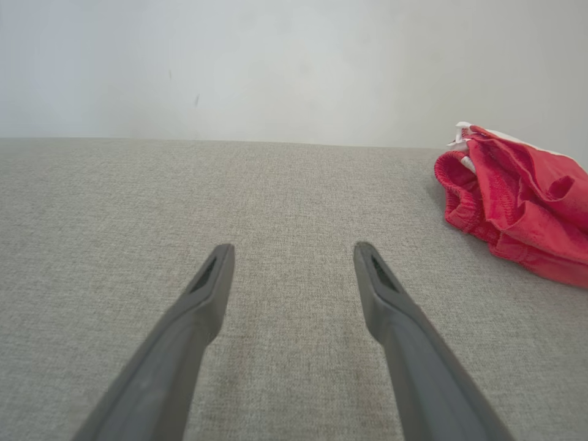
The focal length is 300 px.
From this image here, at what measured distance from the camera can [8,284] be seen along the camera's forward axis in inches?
6.29

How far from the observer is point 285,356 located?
5.32 inches

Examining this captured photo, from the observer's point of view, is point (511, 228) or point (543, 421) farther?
point (511, 228)

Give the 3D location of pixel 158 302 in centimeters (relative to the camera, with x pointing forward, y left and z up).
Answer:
(15.5, 7.0, -4.2)

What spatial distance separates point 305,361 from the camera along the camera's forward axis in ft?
0.438

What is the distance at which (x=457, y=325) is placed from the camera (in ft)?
0.493

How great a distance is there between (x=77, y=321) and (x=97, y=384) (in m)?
0.038

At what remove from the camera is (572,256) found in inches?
6.13

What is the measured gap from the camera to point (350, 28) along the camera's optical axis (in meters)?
0.417

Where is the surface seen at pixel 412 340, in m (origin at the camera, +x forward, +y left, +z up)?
(0.070, -0.029, -0.029)

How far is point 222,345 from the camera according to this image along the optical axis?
0.138m

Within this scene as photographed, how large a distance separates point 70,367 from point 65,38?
507mm

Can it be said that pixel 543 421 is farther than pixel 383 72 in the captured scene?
No

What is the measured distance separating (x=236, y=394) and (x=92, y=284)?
0.101 meters

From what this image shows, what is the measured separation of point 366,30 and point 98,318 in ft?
1.481

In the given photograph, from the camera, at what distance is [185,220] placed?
0.685 ft

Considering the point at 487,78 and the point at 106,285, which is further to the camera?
the point at 487,78
